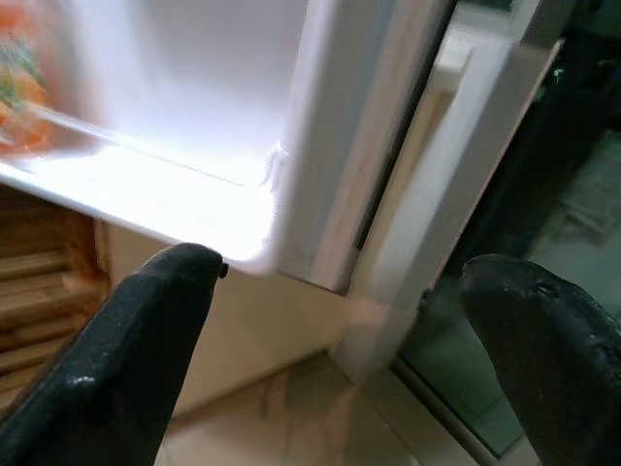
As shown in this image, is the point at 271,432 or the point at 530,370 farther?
the point at 271,432

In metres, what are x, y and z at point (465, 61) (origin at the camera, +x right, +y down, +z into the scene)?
(0.245, -0.264, 0.617)

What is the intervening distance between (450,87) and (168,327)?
667 mm

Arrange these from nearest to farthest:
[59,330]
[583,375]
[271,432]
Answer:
[583,375]
[59,330]
[271,432]

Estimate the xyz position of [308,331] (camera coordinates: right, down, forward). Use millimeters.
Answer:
(-4, 218, 838)

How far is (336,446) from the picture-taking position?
2.768 ft

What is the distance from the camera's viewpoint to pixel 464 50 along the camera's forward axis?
66.3 centimetres

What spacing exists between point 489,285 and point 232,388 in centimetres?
82.5

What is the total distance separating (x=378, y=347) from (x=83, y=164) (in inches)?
30.70

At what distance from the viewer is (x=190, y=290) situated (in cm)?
8.2

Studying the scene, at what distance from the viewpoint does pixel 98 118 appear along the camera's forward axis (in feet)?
0.988

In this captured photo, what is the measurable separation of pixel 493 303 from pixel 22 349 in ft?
2.140

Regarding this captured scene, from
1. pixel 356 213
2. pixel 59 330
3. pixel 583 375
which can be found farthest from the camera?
pixel 59 330

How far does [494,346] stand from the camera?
90mm

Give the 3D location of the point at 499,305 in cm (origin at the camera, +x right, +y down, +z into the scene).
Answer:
(4.0, 1.6, 8.3)

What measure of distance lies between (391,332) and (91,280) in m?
0.635

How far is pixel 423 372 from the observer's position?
101.9cm

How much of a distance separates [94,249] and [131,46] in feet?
1.029

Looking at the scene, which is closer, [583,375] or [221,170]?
[583,375]

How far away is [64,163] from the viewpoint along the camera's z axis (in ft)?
0.941

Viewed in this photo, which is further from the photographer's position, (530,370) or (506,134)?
(506,134)

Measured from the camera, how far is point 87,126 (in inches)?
11.55

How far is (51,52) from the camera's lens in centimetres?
25.9
